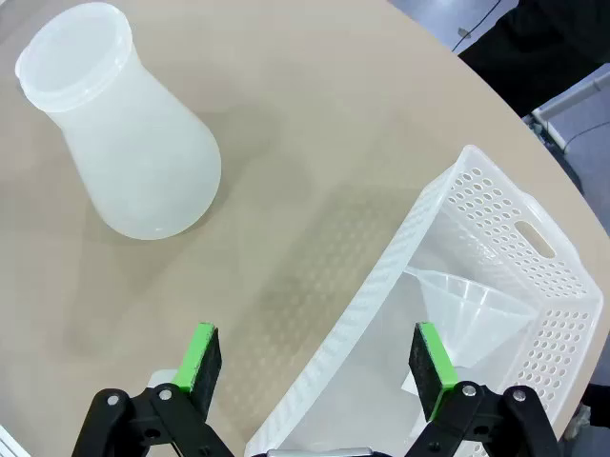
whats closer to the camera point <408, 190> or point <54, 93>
That would be point <54, 93>.

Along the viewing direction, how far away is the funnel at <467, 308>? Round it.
Approximately 29 centimetres.

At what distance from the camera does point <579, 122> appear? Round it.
That's 147 centimetres.

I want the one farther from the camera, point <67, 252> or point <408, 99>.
point <408, 99>

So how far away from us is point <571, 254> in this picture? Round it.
Roughly 23 centimetres from the viewpoint.

